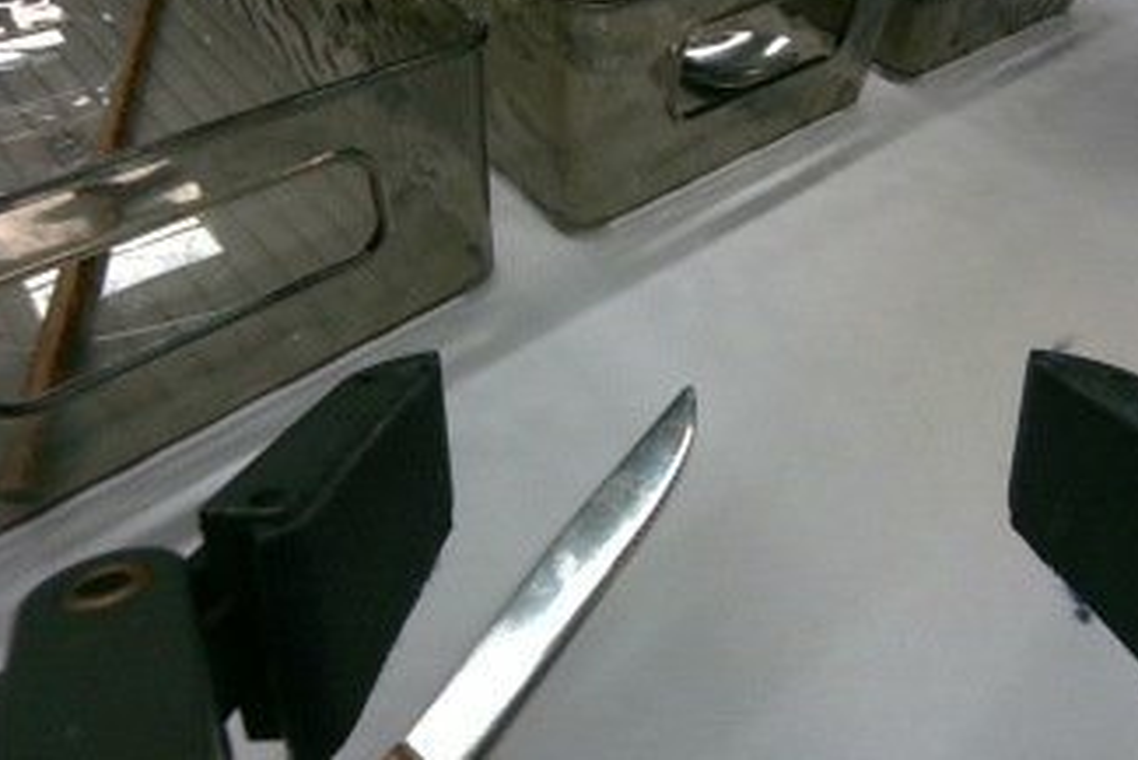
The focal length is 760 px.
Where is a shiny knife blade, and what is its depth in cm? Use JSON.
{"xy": [551, 604], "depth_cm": 16.4}
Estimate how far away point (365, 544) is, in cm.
7.4
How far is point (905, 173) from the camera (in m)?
0.28
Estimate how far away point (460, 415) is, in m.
0.20
